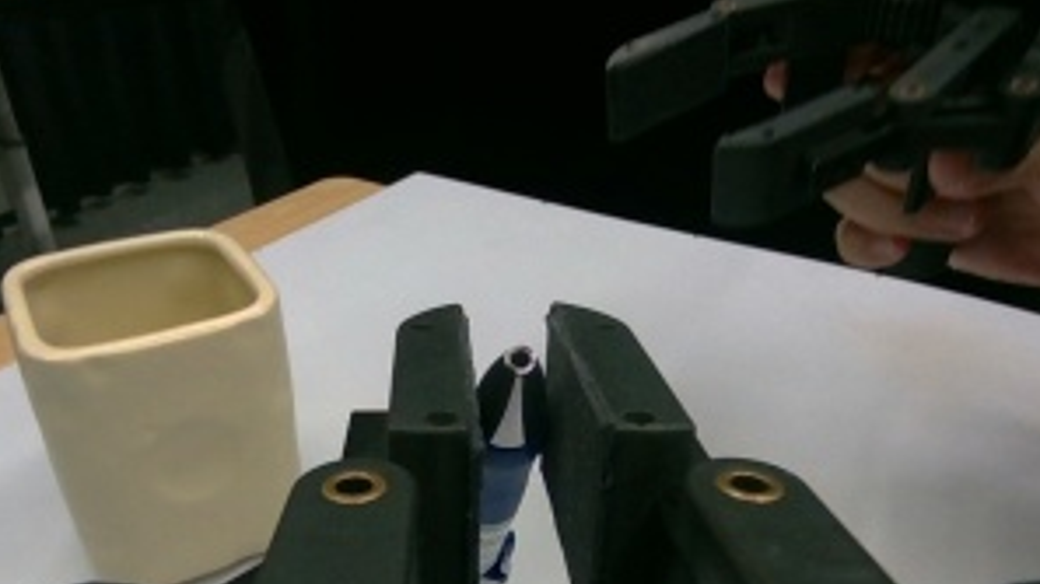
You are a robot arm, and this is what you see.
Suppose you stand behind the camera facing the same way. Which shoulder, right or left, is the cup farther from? right
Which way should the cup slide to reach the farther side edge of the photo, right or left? right
